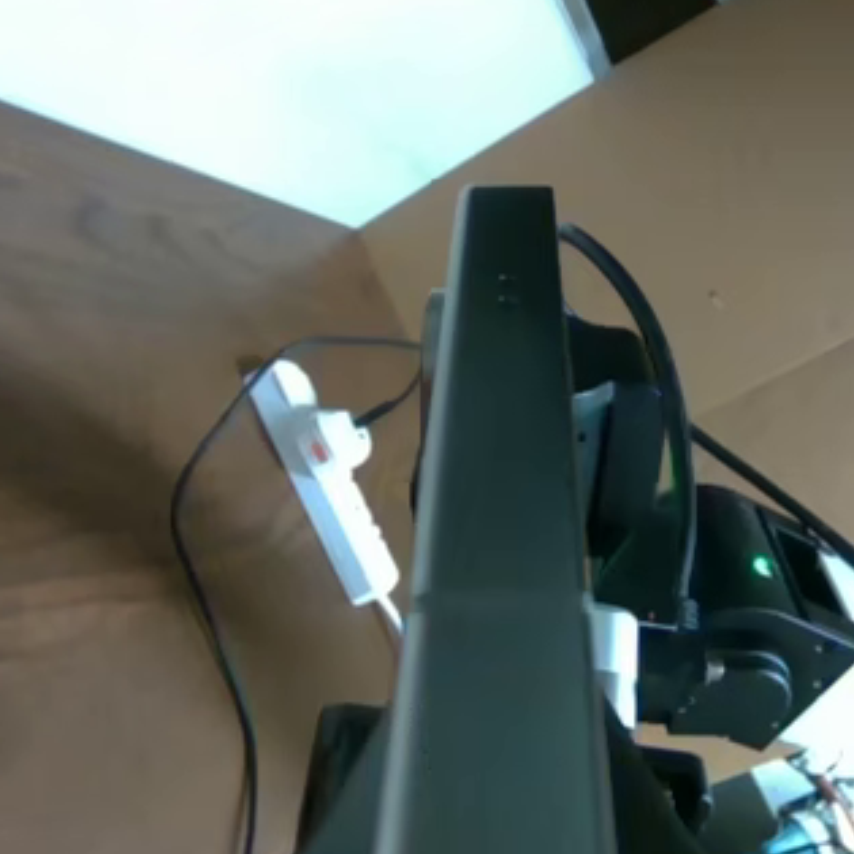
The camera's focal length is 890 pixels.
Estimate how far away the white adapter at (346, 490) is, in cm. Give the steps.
Physical span ≈ 20.5 cm
Opposite edges: (283, 362), (393, 586)
Span in pixels = √((393 − 283)² + (586 − 362)²) = 250 px
Depth = focal length × physical span / span in pixels = 890 × 20.5 / 250 = 73.0 cm
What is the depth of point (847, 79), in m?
0.99
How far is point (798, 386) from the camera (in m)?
1.01
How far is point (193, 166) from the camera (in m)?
0.81
